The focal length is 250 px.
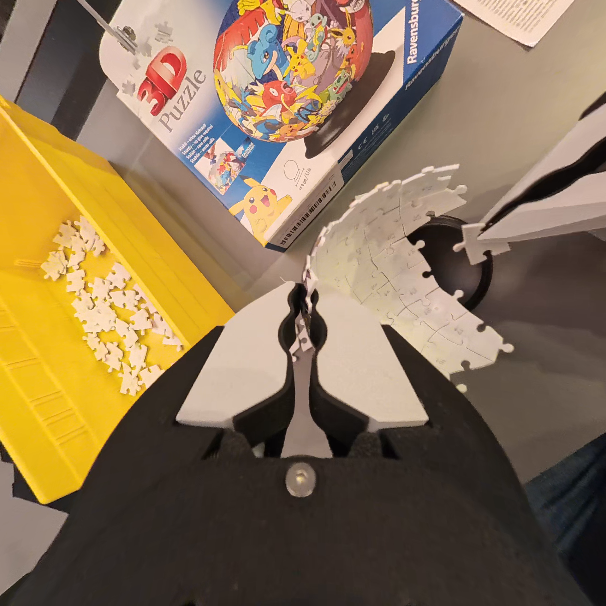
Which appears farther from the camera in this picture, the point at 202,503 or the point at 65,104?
the point at 65,104

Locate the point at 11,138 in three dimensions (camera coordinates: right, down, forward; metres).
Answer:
(-0.265, -0.149, 0.231)

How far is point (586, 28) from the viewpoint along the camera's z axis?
6.91 inches

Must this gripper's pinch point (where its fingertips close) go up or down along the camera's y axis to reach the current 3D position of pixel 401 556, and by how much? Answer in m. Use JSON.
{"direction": "down", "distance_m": 0.050}

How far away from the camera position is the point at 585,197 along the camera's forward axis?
11.7cm

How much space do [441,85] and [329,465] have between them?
0.275 m

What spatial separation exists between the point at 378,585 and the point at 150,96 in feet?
1.018

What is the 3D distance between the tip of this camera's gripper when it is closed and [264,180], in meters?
0.105

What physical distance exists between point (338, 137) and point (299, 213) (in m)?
0.058

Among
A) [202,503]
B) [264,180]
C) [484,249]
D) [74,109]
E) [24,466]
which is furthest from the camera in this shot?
[74,109]

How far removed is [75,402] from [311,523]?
344 mm

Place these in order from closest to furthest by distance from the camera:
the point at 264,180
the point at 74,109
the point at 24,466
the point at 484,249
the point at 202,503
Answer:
the point at 202,503
the point at 484,249
the point at 264,180
the point at 24,466
the point at 74,109

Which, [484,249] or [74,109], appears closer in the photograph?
[484,249]

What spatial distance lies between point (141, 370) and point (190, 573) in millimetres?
319

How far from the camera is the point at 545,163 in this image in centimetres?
13.4

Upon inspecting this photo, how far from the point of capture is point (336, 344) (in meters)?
0.085

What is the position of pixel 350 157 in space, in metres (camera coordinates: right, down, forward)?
(0.036, -0.110, 0.192)

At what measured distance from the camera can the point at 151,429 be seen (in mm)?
61

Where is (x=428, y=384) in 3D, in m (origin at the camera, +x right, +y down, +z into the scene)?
(0.036, 0.023, 0.072)

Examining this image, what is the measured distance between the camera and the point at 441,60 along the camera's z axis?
0.181m

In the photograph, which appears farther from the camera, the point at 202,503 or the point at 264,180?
the point at 264,180

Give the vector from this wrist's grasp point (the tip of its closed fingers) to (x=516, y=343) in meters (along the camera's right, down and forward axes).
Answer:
(0.169, 0.043, 0.059)

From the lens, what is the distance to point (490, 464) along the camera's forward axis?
0.179 feet

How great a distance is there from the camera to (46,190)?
10.94 inches

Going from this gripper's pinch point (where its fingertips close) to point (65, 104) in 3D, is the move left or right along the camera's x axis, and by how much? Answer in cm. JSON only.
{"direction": "left", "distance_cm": 28.7}

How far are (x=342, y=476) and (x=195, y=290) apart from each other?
0.701 feet

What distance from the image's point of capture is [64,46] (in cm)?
30.1
